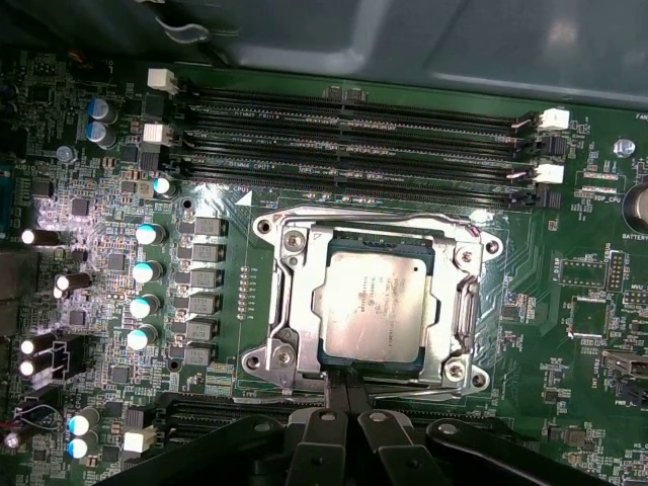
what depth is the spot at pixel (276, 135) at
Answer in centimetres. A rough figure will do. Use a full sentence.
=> Measured from the camera, the spot at pixel (276, 135) is 16 cm away.
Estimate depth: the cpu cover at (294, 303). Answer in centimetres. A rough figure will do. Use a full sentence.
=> The cpu cover at (294, 303) has a depth from the camera of 16 cm.
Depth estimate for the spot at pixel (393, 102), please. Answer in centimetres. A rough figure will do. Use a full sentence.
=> From where the picture was taken, the spot at pixel (393, 102) is about 16 cm away.
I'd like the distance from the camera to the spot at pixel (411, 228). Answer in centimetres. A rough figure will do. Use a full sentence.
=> Relative to the camera, the spot at pixel (411, 228) sits at a depth of 16 cm.
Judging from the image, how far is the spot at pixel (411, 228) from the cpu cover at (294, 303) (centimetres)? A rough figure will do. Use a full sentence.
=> The straight-line distance between the spot at pixel (411, 228) and the cpu cover at (294, 303) is 6 cm.
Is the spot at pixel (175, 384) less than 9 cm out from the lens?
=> No.
